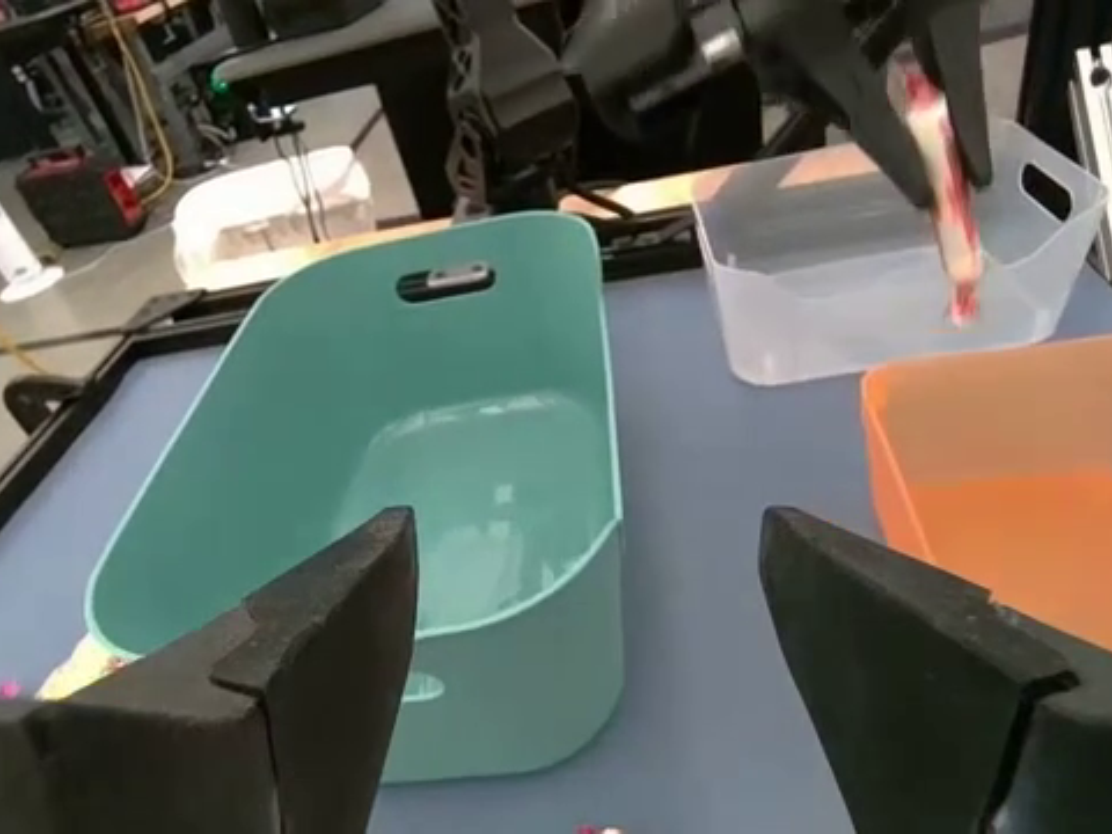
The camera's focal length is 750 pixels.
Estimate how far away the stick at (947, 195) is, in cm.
24.8
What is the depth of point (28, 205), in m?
3.935
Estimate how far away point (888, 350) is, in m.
0.423
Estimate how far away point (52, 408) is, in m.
0.620
